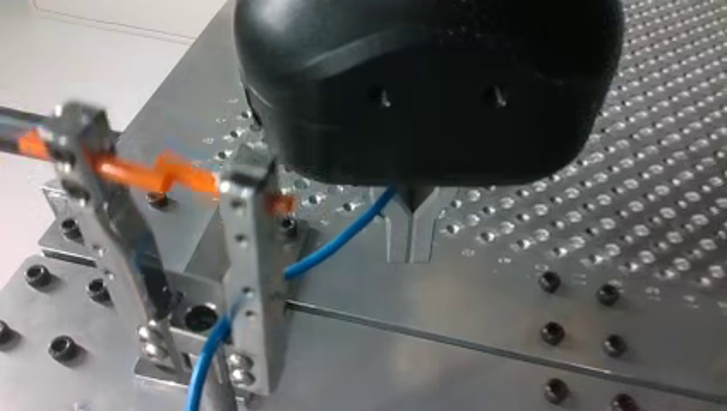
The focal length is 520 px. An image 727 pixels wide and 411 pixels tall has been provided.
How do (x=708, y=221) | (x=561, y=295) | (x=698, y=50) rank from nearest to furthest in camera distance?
(x=561, y=295), (x=708, y=221), (x=698, y=50)

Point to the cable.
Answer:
[335, 245]

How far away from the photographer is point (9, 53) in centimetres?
143.1

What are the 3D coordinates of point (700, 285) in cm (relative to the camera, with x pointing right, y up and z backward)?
(18.2, -3.5, -28.7)

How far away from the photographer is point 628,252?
0.296m

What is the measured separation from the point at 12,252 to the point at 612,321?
1169 millimetres

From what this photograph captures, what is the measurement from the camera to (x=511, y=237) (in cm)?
29.4

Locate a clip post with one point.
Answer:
(254, 274)

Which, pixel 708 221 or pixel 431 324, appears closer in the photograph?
pixel 431 324

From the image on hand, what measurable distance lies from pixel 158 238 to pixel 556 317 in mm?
204

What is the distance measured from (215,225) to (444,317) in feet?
0.414

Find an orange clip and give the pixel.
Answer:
(184, 175)

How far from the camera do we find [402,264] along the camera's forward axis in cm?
27.2

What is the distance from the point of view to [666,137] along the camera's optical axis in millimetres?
370

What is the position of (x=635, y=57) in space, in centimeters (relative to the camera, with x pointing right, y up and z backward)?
(22.3, 13.8, -43.8)

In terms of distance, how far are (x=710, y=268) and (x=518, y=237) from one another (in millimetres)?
111

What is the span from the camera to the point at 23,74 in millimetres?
1381

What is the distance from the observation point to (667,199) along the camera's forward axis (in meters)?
0.328

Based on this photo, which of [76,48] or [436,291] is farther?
[76,48]

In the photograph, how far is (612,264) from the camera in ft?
0.950
